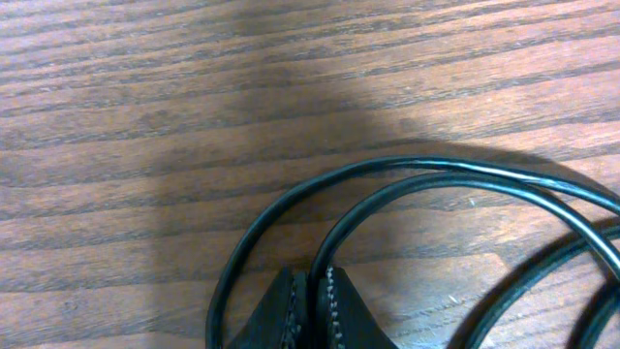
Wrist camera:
Of the spot at column 177, row 217 and the spot at column 278, row 301, which one is farther from the camera? Answer: the spot at column 177, row 217
distance camera the spot at column 592, row 68
[inches] Answer: about 4.2 inches
How far does the spot at column 584, row 159 lie from the point of view of this shot, in inches? Answer: about 4.1 inches
Estimate the true distance between the spot at column 584, row 159 and the spot at column 592, row 68. [inches] Answer: about 1.2 inches
distance camera the spot at column 555, row 66
[inches] Answer: about 4.1 inches
How far is the spot at column 156, row 29 from where the picture was taken, in inches? Answer: about 4.0 inches
How far back from the lens is the spot at column 18, row 157, in inches? Answer: about 3.9 inches
Report the point-to-point distance between the spot at column 18, row 157 and the spot at column 177, row 217. [inches] Answer: about 2.1 inches
